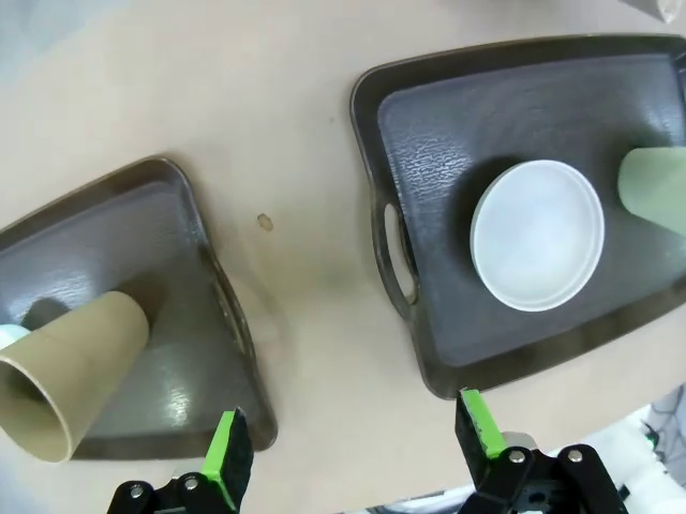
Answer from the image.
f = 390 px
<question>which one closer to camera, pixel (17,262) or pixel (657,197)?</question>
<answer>Pixel (657,197)</answer>
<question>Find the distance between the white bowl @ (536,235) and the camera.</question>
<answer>Around 0.292 m</answer>
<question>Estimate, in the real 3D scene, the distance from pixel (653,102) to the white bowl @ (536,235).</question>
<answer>Around 0.231 m</answer>
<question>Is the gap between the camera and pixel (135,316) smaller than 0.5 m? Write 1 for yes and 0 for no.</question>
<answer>1</answer>
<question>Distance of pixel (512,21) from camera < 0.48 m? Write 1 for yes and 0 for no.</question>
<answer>1</answer>
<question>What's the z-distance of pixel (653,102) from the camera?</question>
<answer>Around 0.291 m</answer>
